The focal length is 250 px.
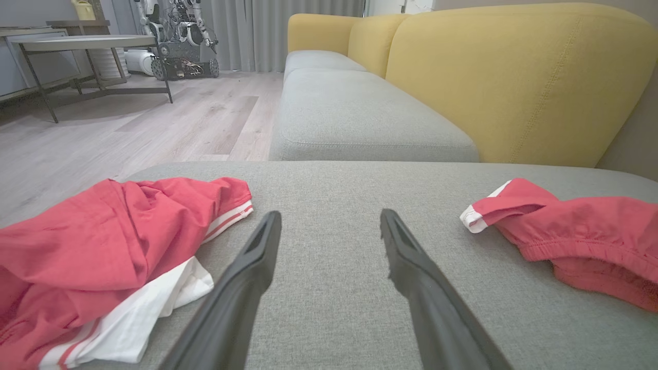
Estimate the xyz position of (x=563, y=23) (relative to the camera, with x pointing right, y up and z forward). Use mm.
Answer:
(509, 376, 512)

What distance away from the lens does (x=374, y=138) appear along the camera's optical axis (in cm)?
62.7

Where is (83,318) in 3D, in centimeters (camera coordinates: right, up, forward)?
(-16.7, -8.3, 16.1)

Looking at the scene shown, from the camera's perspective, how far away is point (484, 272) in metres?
0.238

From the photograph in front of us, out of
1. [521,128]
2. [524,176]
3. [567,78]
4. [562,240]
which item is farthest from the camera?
[521,128]

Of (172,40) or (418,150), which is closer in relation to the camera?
(418,150)

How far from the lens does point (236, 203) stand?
28.5 centimetres

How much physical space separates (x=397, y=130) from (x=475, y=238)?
1.433 ft

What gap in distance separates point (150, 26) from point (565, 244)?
379.9cm

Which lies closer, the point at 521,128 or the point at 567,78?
the point at 567,78

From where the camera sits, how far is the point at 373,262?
0.242 meters

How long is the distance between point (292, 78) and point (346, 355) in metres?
1.260

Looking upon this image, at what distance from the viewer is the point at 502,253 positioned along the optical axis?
258mm

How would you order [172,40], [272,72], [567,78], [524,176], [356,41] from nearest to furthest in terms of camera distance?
1. [524,176]
2. [567,78]
3. [356,41]
4. [172,40]
5. [272,72]

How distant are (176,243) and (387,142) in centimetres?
52.7

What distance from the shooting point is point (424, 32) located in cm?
105.7

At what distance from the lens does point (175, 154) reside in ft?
4.010

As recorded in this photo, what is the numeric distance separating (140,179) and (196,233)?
0.810 feet

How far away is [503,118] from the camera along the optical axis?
64.6cm

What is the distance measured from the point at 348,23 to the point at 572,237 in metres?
2.821

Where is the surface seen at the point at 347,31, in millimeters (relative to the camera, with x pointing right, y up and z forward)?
(174, 1639, 2463)

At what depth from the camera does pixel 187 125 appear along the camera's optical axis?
1.562 meters
